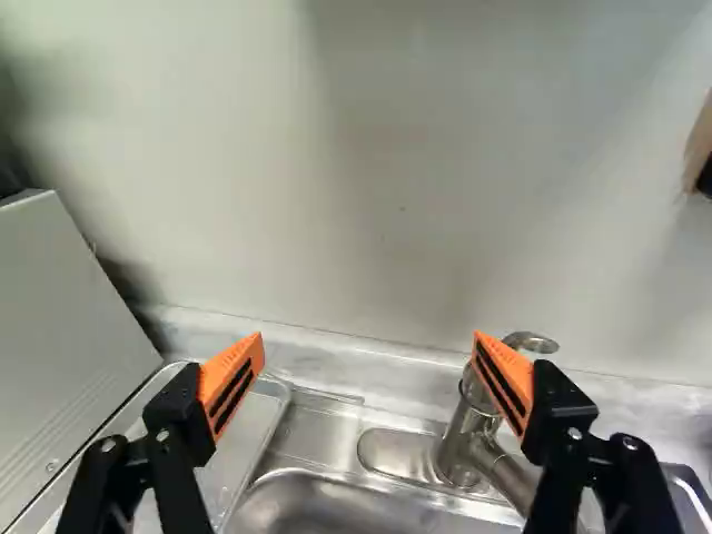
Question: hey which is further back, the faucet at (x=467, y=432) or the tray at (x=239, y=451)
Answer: The tray.

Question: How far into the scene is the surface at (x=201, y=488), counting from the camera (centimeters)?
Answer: 31.7 cm.

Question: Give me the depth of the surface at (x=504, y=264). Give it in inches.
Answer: 11.2 in.

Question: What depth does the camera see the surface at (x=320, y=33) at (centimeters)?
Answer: 20.7 cm.

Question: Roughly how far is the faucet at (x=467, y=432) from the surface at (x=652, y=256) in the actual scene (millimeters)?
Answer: 246 mm.

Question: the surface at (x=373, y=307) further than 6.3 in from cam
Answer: Yes.

